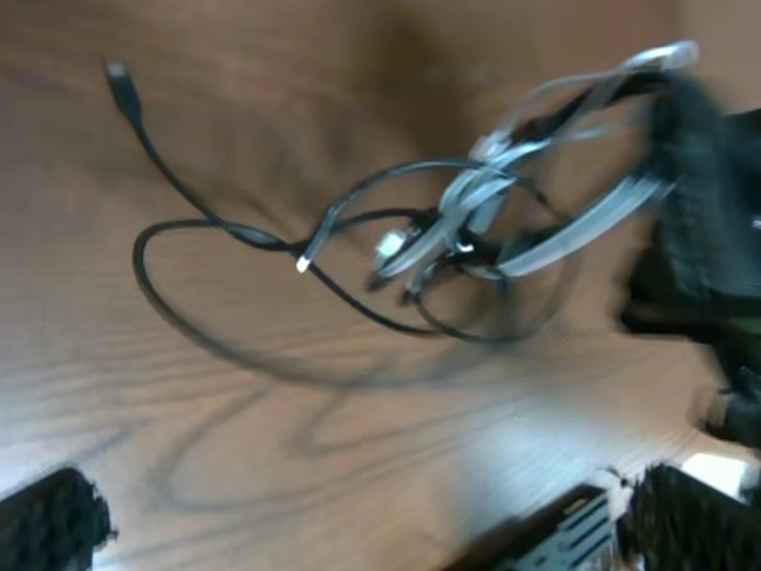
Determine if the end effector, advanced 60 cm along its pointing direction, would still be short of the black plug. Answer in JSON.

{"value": false}

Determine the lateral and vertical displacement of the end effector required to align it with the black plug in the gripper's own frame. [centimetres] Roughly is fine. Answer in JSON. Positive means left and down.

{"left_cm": 14, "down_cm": -5}

